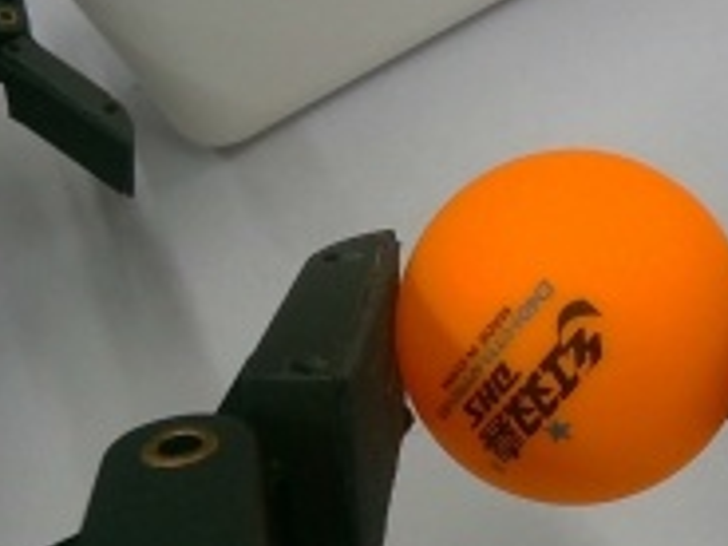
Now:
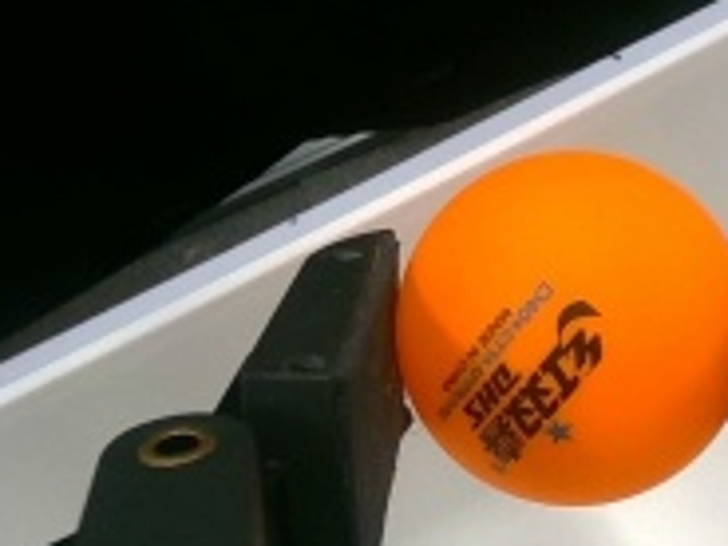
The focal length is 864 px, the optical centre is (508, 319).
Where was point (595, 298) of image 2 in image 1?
moved
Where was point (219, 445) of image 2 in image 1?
on the gripper
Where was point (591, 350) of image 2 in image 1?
moved
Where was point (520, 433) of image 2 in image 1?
on the gripper
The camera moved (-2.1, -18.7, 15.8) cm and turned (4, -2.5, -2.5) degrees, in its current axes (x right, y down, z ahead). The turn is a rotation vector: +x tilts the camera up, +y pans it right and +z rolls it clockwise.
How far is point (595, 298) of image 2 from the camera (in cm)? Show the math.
Match in image 1: it moved, so can't triangulate
Depth ≈ 8.8 cm
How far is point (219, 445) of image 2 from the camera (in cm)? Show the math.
Match in image 1: it moves with the camera, so can't triangulate
Depth ≈ 7.3 cm
